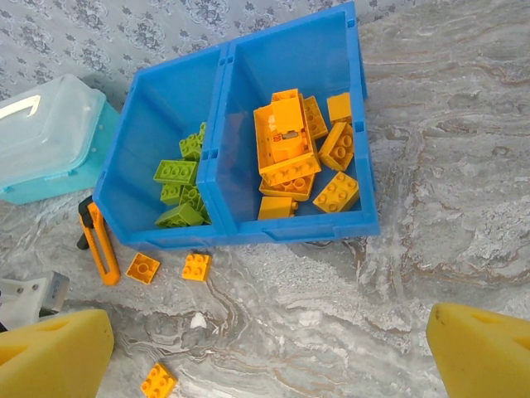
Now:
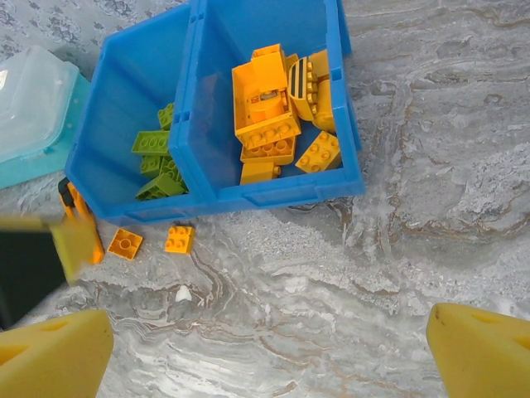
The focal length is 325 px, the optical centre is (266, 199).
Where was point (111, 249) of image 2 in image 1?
[129, 272]
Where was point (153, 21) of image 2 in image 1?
[183, 60]
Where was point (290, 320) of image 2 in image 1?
[303, 353]
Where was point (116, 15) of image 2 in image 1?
[145, 48]
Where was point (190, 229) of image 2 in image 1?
[207, 257]
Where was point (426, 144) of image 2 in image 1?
[437, 190]
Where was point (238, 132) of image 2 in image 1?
[262, 170]
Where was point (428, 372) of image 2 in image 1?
out of view
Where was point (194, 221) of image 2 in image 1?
[211, 250]
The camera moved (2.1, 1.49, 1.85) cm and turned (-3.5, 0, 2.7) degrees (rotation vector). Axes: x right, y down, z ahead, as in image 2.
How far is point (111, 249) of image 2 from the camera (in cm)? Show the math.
Same point in image 1: (129, 272)
Lens distortion: small
Corrected for the turn = (129, 272) rotated by (3.5, 0, -2.7) degrees = (134, 258)
Disparity in x = 134 - 111 = 23 px
Pixels from centre = 134 - 266 = -132 px
Depth = (focal length · move right - pixels from centre · move ahead) / disparity = (325 · 2.1 - (-132) · 1.85) / 23 = (682.5 - (-244.2)) / 23 = 926.7 / 23 = 40.3 cm
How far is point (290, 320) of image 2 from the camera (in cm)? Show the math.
Same point in image 1: (303, 353)
Lens distortion: small
Corrected for the turn = (303, 353) rotated by (3.5, 0, -2.7) degrees = (309, 328)
Disparity in x = 309 - 290 = 19 px
Pixels from centre = 309 - 266 = 43 px
Depth = (focal length · move right - pixels from centre · move ahead) / disparity = (325 · 2.1 - 43 · 1.85) / 19 = (682.5 - 79.55) / 19 = 602.95 / 19 = 31.7 cm
